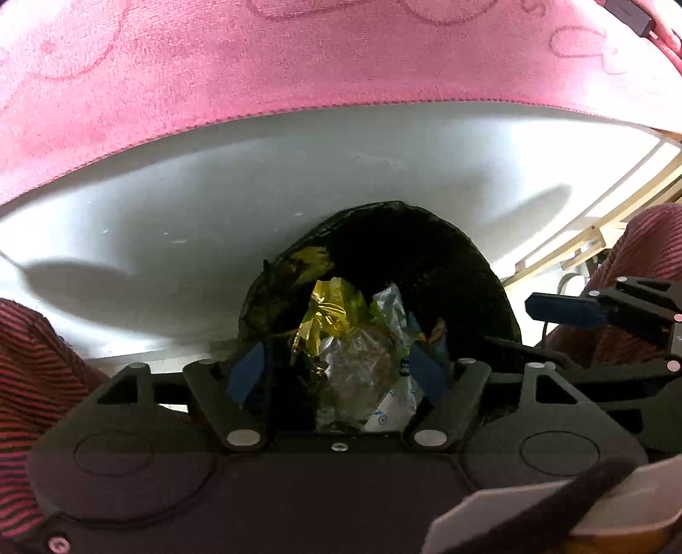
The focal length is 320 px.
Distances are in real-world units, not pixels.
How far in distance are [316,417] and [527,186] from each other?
37.7 centimetres

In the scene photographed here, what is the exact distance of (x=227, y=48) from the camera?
0.290 ft

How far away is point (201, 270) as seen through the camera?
0.328 meters

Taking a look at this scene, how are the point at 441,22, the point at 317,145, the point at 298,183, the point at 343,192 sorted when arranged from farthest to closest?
1. the point at 343,192
2. the point at 298,183
3. the point at 317,145
4. the point at 441,22

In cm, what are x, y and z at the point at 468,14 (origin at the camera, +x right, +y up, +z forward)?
(5.3, 10.4, 9.1)

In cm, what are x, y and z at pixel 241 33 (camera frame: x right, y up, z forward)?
(-3.4, 8.2, 8.5)

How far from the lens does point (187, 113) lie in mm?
108

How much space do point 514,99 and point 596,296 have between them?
0.412 feet

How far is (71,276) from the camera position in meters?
0.254

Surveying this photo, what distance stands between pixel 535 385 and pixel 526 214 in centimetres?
41.9

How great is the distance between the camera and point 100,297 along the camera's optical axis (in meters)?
0.316

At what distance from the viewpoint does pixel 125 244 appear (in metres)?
0.245

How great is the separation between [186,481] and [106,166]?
204 mm

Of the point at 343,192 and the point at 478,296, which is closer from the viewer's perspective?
the point at 343,192

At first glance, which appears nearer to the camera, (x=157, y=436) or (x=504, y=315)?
(x=157, y=436)

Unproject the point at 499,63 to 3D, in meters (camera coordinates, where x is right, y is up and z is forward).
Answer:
(0.077, 0.098, 0.114)

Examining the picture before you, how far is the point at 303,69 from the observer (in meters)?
0.106

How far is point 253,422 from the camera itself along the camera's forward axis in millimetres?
64

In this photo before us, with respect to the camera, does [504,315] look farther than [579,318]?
Yes

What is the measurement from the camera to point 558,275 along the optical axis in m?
0.866

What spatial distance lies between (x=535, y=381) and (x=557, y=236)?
24.35 inches

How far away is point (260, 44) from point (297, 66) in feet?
0.059

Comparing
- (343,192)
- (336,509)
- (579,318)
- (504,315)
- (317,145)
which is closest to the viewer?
(336,509)
